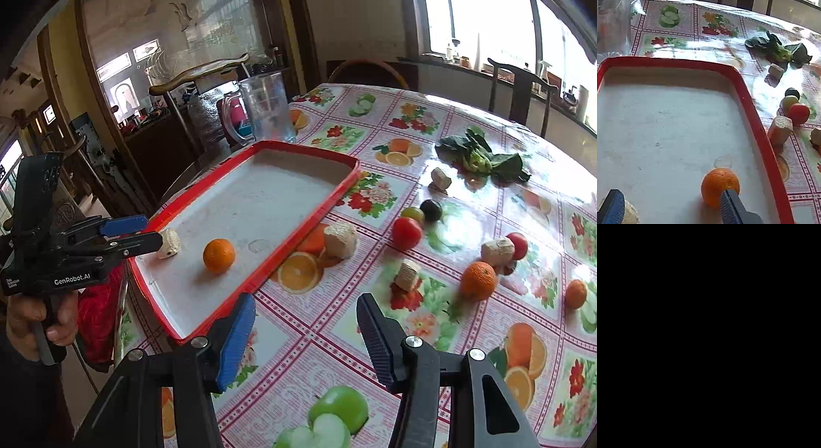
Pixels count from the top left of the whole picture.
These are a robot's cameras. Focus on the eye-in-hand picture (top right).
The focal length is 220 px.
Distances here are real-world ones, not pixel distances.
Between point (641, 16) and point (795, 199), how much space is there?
1.539 feet

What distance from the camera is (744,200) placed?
0.199 metres

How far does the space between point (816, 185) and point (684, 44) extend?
35.6 cm

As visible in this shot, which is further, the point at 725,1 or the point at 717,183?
the point at 725,1

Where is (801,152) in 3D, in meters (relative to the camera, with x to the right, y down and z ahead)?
(0.126, 0.051, 0.272)

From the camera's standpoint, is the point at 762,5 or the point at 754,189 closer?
the point at 754,189

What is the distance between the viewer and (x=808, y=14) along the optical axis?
1.575 meters

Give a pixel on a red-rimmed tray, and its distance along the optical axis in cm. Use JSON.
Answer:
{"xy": [735, 109], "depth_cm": 30.5}

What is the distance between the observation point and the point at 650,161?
211mm

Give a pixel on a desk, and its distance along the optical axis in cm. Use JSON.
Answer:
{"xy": [817, 199], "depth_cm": 21.8}

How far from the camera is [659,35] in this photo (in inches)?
17.23

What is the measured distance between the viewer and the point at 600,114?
0.800 ft

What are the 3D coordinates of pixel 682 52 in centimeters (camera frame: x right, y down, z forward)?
(-5.0, -11.8, 41.5)

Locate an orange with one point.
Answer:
(718, 187)

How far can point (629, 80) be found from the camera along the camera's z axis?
303 mm

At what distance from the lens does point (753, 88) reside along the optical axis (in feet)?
1.195

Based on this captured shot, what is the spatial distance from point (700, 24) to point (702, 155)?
1.191ft

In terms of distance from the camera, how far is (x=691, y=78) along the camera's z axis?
33.3cm

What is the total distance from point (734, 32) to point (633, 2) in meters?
0.257
